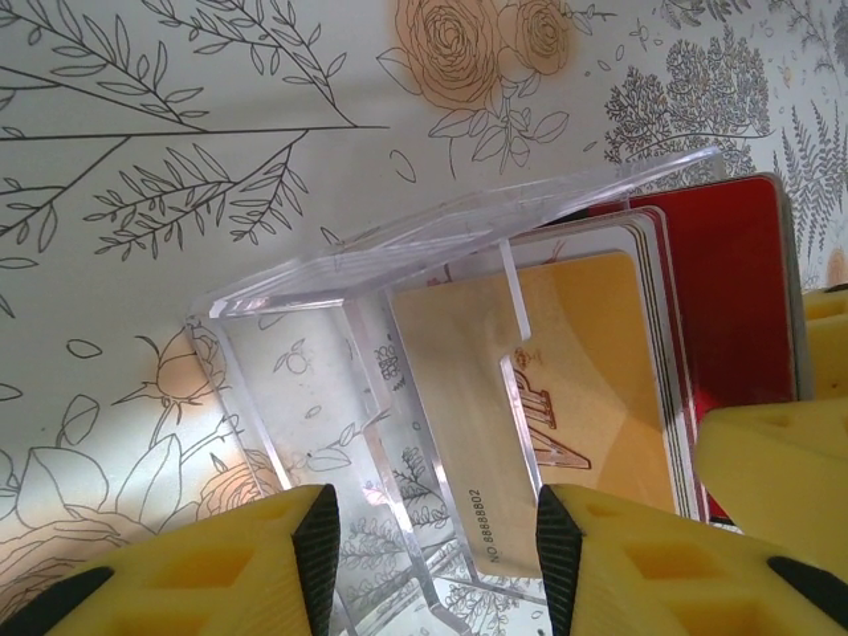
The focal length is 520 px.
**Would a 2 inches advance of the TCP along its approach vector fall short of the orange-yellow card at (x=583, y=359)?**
no

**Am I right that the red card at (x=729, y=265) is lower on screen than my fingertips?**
No.

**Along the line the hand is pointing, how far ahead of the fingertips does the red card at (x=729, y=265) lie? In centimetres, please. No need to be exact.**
Around 3 centimetres forward.

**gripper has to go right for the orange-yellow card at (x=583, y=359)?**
yes

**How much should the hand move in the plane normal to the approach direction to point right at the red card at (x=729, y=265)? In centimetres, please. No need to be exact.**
It's 6 centimetres to the right and 4 centimetres up in the gripper's frame.

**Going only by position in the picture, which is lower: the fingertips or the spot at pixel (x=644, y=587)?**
In the picture, the spot at pixel (x=644, y=587) appears lower than the fingertips.

